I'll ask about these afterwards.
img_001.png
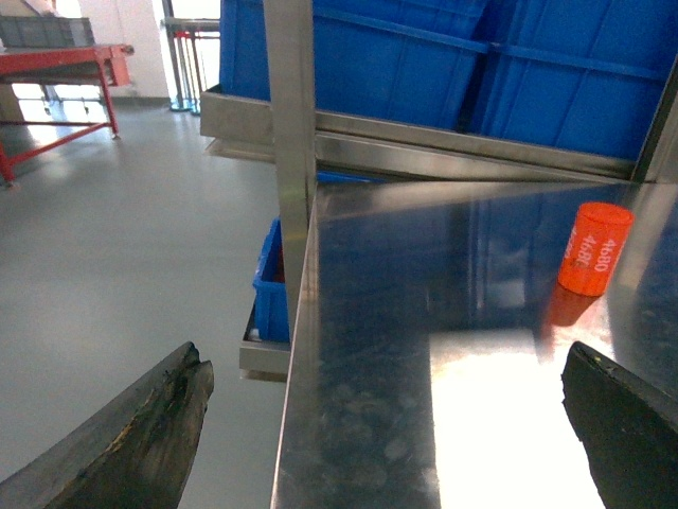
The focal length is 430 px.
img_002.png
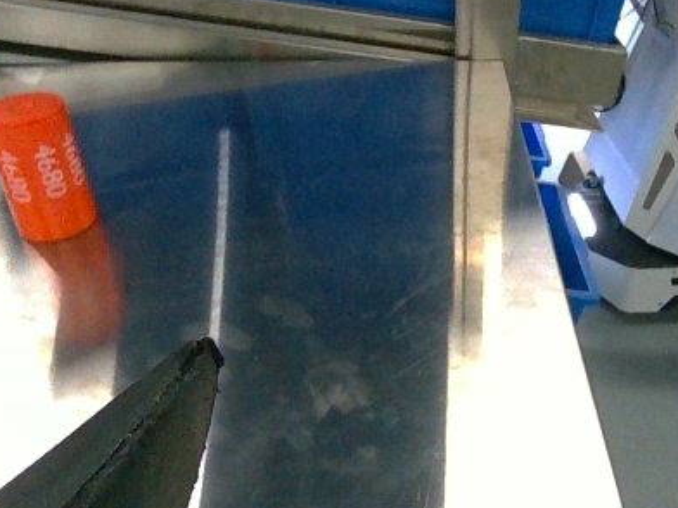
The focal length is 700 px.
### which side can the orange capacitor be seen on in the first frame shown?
right

